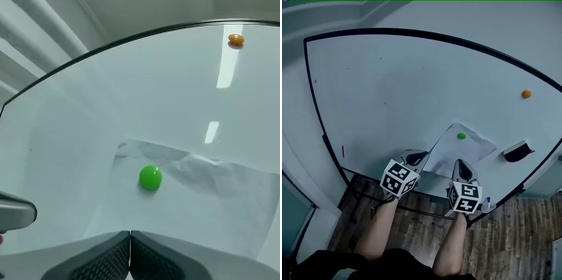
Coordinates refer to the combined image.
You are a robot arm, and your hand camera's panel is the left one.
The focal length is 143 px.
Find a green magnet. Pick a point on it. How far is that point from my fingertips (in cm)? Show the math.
Where the fingertips would meet: at (120, 225), depth ~ 10.7 cm
Green magnet: at (150, 177), depth ~ 17.7 cm
Forward = object depth - fingertip depth = 17.7 - 10.7 = 7.0 cm
Right of the fingertips ~ 3.4 cm
Down from the fingertips ~ -2.8 cm
Total distance = sqrt(forward**2 + right**2 + down**2) = sqrt(7.0**2 + 3.4**2 + (-2.8)**2) = 8.3 cm
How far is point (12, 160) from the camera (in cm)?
34.8
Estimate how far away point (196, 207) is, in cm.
15.3
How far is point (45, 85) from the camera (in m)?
0.379
